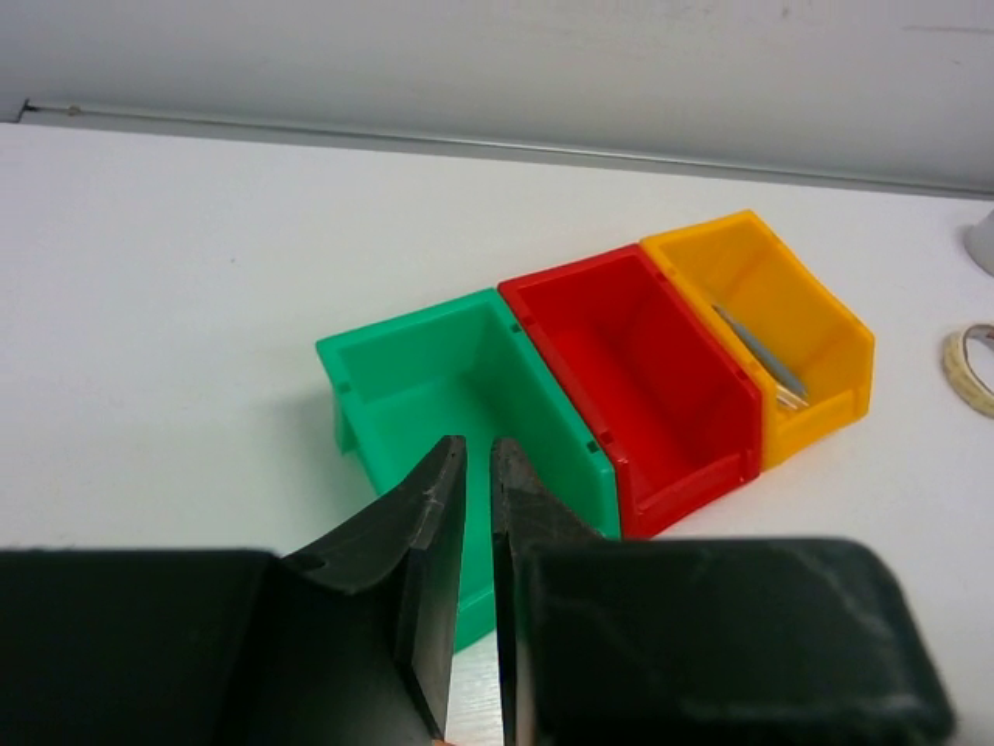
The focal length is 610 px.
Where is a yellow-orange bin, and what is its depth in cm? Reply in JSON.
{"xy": [726, 263], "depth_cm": 50.7}
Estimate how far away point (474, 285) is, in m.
0.491
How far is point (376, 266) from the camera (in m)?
0.484
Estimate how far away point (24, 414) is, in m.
0.368
